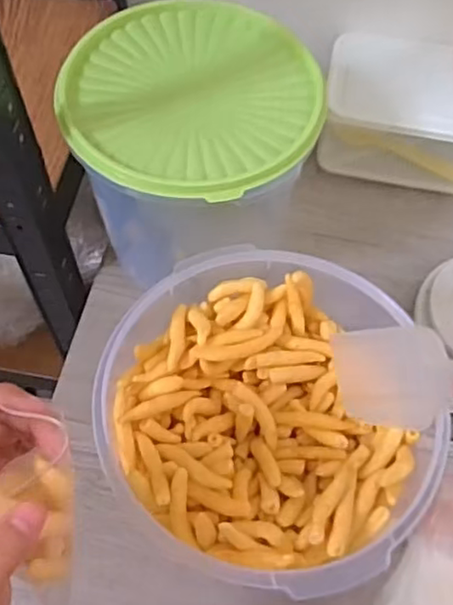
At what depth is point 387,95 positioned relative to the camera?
0.671m

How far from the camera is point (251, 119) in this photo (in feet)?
1.650

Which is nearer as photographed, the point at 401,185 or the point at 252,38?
the point at 252,38

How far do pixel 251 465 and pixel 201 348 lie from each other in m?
0.083

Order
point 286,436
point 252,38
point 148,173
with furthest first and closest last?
1. point 252,38
2. point 148,173
3. point 286,436

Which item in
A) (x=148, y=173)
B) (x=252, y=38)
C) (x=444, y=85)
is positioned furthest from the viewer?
(x=444, y=85)

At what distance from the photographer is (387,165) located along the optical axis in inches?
27.91

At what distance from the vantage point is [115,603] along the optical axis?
0.492 metres

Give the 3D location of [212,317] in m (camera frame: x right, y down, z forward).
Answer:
(-0.009, 0.011, 0.441)

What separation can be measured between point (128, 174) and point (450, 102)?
37.0 cm

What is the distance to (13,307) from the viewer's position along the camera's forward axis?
0.891 metres

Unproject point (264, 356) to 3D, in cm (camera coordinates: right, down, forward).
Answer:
(2.5, 3.7, 43.1)

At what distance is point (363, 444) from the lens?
1.380 feet

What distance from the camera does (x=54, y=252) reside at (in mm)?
614

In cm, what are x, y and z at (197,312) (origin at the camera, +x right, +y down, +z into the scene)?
(-2.0, 0.7, 44.1)

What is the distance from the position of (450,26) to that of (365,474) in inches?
19.82

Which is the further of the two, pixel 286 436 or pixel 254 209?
pixel 254 209

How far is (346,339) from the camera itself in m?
0.385

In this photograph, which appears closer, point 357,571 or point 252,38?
point 357,571

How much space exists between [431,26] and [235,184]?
35.2 cm

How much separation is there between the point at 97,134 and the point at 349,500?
318mm

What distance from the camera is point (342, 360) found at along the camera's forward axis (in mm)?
387

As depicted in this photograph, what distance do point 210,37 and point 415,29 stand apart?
0.248 m
